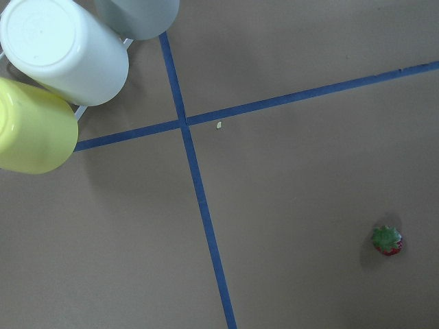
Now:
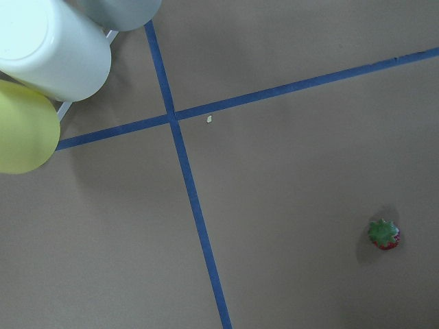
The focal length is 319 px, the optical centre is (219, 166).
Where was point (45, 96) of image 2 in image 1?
[65, 100]
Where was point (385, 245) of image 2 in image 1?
[388, 250]
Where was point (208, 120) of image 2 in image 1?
[218, 126]
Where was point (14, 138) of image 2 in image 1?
[38, 140]
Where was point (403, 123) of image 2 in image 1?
[407, 132]
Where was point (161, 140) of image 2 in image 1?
[172, 144]
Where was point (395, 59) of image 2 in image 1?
[399, 70]
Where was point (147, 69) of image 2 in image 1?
[160, 76]
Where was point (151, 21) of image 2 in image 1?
[166, 32]
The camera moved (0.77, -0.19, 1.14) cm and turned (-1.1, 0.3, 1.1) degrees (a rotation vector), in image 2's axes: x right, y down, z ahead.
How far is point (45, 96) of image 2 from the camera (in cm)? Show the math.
Match in image 1: (65, 100)
Lens distortion: small
Without the rotation = (65, 100) rotated by (1.1, -0.3, -1.1) degrees = (61, 96)
Shift in x = 61 - 45 = 16 px
Pixels from centre = 61 - 219 = -158 px
Depth = (focal length × move right - pixels from centre × move ahead) / shift = (319 × 0.77 - (-158) × 1.14) / 16 = (245.63 - (-180.12)) / 16 = 425.75 / 16 = 26.6 cm
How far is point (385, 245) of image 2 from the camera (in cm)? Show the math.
Match in image 1: (388, 250)
Lens distortion: small
Without the rotation = (388, 250) rotated by (1.1, -0.3, -1.1) degrees = (387, 240)
Shift in y = 240 - 245 = -5 px, too small to triangulate
Depth ≈ 33.8 cm
